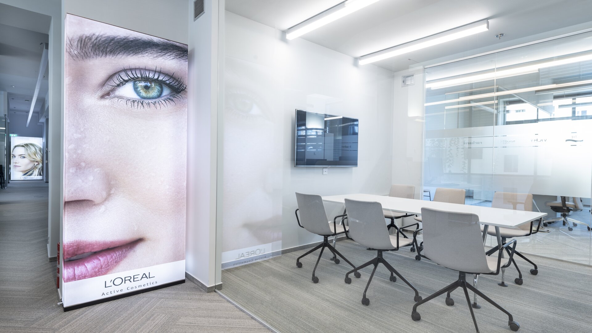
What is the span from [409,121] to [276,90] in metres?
1.58

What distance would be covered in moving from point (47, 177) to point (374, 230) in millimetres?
18700

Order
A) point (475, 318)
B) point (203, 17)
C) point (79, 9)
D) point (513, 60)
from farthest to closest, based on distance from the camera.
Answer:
point (203, 17) > point (79, 9) > point (475, 318) > point (513, 60)

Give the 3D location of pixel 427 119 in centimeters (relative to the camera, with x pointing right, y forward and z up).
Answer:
(91, 209, 32)

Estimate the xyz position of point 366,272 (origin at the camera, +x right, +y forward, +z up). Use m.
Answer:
(0.71, 3.03, -1.07)

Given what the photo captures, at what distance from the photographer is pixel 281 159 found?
330 cm

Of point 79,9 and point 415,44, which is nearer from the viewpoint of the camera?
point 415,44

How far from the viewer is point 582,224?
1.79 metres

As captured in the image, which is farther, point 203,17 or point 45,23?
point 45,23

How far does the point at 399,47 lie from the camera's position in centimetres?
225

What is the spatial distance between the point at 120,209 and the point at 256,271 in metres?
1.53

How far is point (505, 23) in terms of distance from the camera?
6.50ft

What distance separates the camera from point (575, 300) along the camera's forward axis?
194 cm

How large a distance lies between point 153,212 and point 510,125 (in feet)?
10.3

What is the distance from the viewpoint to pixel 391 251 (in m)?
3.12

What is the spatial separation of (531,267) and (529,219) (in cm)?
54

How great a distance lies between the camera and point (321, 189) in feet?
10.5

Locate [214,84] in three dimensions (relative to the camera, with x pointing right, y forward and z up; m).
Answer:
(-0.83, 3.06, 0.83)

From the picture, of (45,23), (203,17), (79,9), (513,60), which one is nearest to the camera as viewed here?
(513,60)

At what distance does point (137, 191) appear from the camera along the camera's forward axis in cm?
299

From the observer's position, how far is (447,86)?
2.03 m

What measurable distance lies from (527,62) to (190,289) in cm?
342

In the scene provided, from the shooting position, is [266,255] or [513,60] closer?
[513,60]
